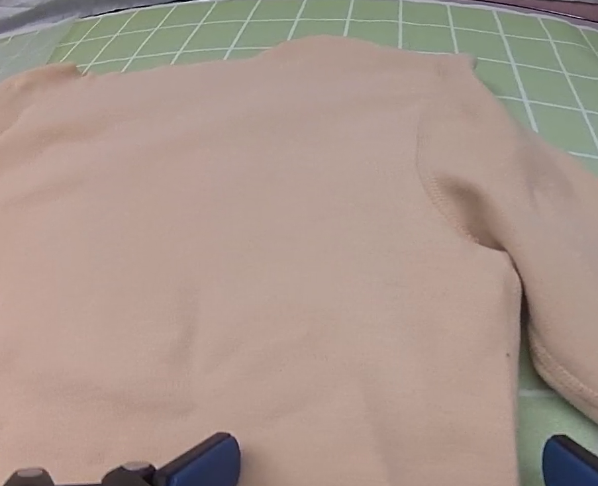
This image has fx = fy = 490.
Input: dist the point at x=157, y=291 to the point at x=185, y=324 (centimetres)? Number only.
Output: 2.2
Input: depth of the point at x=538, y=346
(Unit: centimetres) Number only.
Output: 15.3
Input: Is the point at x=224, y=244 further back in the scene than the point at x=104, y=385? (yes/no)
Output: Yes
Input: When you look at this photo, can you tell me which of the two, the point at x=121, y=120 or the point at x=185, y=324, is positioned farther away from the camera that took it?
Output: point at x=121, y=120
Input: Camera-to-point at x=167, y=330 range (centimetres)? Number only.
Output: 18.4
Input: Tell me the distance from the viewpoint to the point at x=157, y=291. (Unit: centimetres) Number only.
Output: 19.7
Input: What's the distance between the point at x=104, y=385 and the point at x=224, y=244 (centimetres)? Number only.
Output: 7.7
